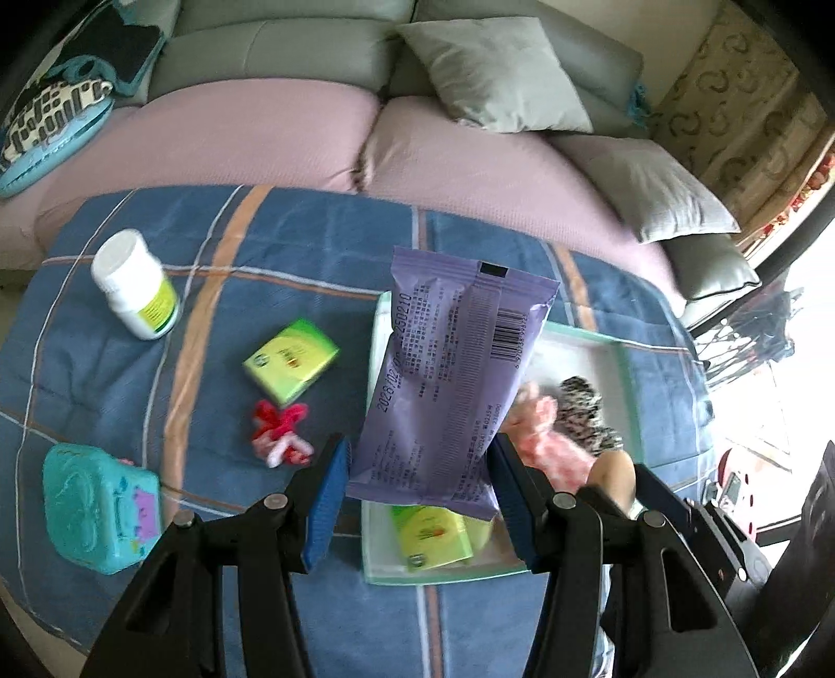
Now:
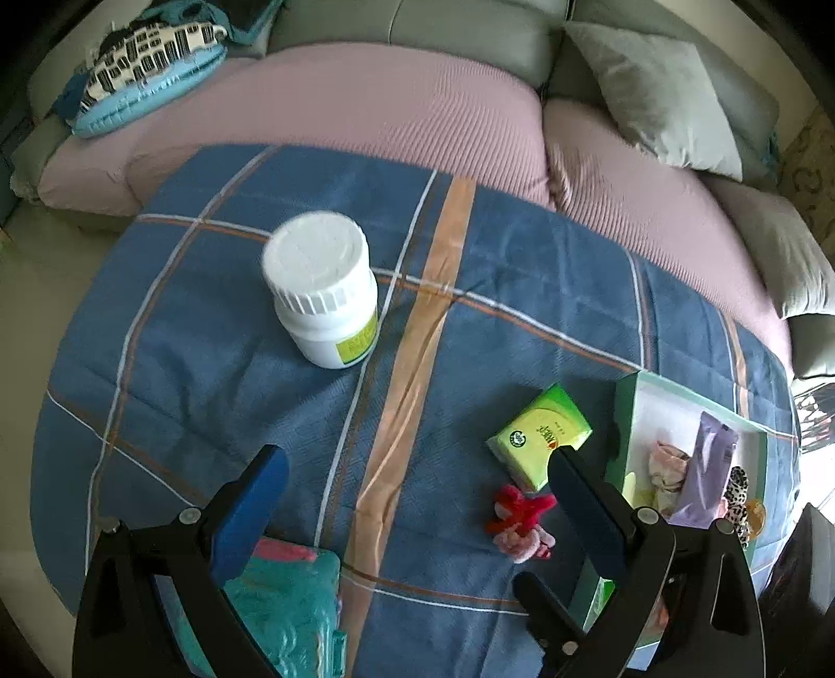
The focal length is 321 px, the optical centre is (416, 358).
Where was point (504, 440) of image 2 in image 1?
[250, 363]
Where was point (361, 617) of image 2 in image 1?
hidden
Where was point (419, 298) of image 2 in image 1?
[208, 279]
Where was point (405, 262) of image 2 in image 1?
[201, 257]
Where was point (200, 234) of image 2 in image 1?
[80, 266]
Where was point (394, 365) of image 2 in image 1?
[186, 329]
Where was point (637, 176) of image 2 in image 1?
[452, 146]
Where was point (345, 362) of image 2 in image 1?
[155, 331]
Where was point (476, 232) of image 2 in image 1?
[256, 223]
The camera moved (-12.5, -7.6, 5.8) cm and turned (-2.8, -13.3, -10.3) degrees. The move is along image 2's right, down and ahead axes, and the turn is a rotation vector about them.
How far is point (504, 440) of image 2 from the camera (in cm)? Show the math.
Same point in image 1: (250, 363)
Lens distortion: too large to triangulate
Depth by eye: about 18.7 cm
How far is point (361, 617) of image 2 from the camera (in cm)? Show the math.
Same point in image 1: hidden, so can't triangulate
Depth by eye: about 15.5 cm
